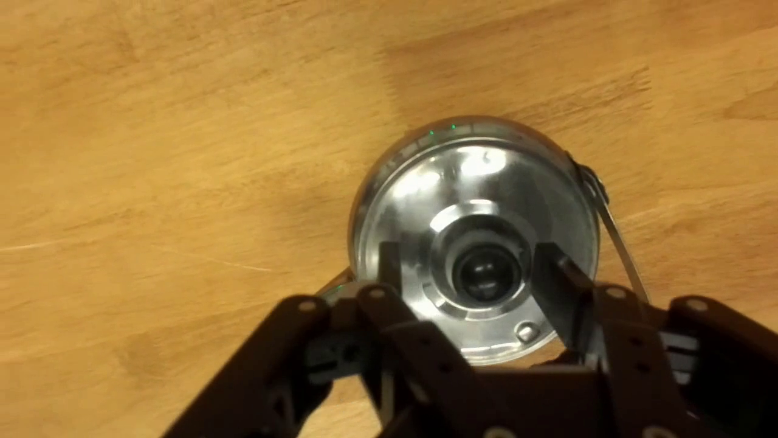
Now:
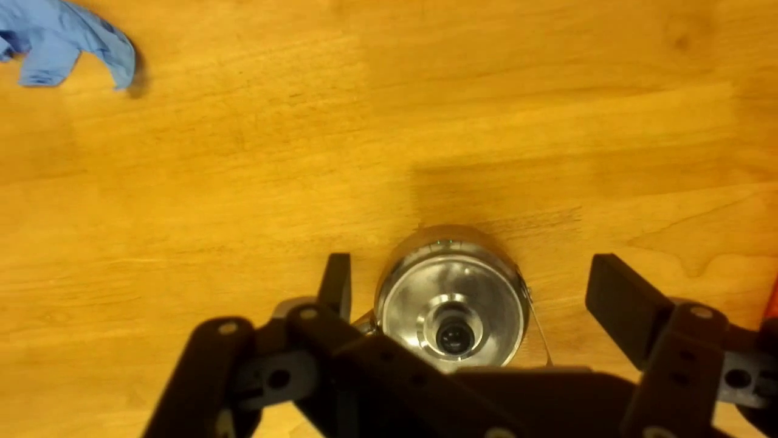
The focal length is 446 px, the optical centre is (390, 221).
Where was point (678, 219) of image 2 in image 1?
out of view
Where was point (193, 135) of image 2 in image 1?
[59, 50]
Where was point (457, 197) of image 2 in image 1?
[456, 82]
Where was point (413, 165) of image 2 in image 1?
[383, 43]
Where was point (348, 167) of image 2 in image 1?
[289, 62]
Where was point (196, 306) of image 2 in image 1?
[107, 304]
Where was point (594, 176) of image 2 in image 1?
[661, 16]
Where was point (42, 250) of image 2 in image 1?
out of view
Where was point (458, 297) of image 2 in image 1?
[481, 206]
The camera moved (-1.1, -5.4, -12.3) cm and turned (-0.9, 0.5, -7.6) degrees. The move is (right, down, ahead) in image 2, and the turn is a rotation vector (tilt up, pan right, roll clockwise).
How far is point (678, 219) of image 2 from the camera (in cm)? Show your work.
Same point in image 1: out of view, so can't triangulate
Estimated depth ≈ 34.9 cm
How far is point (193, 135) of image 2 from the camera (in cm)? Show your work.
Same point in image 1: (59, 50)
Lens distortion: small
Without the rotation = (59, 50) rotated by (0.9, -0.5, 7.6) degrees = (77, -2)
Parallax in y = -2 − 135 = -137 px
Pixels from centre = -2 − 221 = -223 px
Depth = (focal length × move down − pixels from centre × move ahead) / parallax = (446 × (-5.4) − (-223) × (-12.3)) / (-137) = (-2408.4 − 2742.9) / (-137) = -5151.3 / (-137) = 37.6 cm
